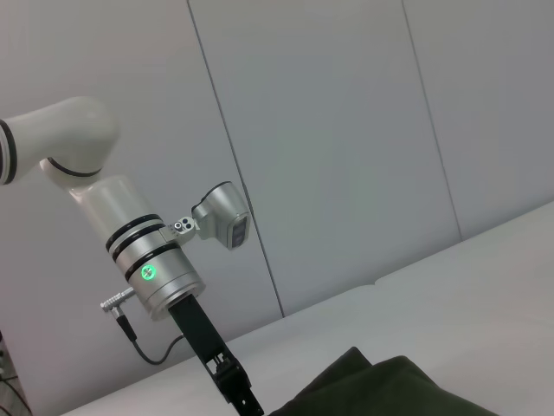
[request] Report the depth value at the shirt at pixel (x=381, y=391). [cm] Digits only.
[reply] 46.3
[request] Work out whether the point at (x=357, y=313) or the panelled wall at pixel (x=346, y=130) is the more distant one.
[reply] panelled wall at pixel (x=346, y=130)
[request] From this vantage point, how far off is the point at (x=439, y=83) in cm? Digits only.
[reply] 102.2
[request] Can you measure the panelled wall at pixel (x=346, y=130) to the shirt at pixel (x=381, y=391) in cm? Digits only.
[reply] 57.8
[request] which is nearer, the point at (x=360, y=343) or the point at (x=392, y=206)
[reply] point at (x=360, y=343)
[request] Could you tell me how far apart the point at (x=439, y=83) and the point at (x=392, y=206) really are in cm? Digits only.
[reply] 25.9
